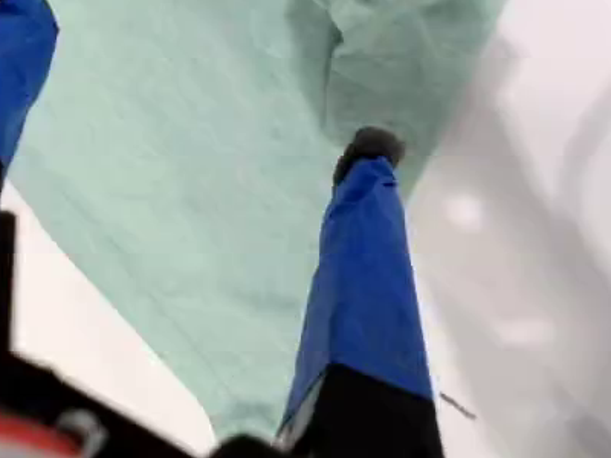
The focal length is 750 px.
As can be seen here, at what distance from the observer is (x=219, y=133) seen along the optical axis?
0.947ft

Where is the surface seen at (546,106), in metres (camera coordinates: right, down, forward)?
(0.075, -0.038, 0.230)

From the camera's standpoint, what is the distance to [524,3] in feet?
0.726

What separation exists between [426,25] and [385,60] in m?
0.018

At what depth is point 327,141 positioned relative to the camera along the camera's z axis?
0.270 metres

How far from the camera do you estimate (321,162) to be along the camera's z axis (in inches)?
10.84

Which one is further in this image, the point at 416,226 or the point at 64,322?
the point at 64,322

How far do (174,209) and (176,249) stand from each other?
0.061ft

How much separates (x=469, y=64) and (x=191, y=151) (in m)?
0.118

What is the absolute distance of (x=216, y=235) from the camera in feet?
1.016

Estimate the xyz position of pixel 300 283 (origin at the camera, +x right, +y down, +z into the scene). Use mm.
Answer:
(-2, 22, 301)

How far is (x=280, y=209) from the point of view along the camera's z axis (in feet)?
0.956

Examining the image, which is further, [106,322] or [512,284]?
[106,322]

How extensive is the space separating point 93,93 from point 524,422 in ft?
0.697

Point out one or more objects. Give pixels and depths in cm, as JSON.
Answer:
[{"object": "tshirt", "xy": [176, 142], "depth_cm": 29.9}]

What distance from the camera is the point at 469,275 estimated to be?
0.875 ft

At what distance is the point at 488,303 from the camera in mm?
268
